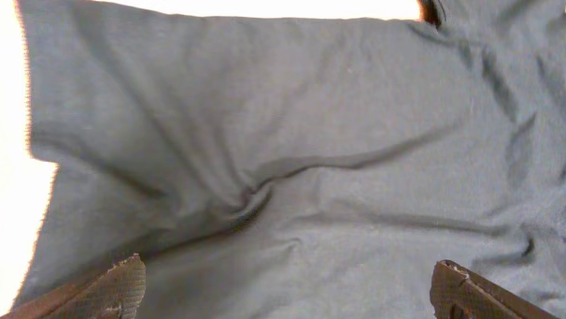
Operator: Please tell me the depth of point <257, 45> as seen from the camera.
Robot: 28.0 cm
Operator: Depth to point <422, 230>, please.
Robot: 31.6 cm
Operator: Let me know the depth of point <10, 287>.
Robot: 26.0 cm
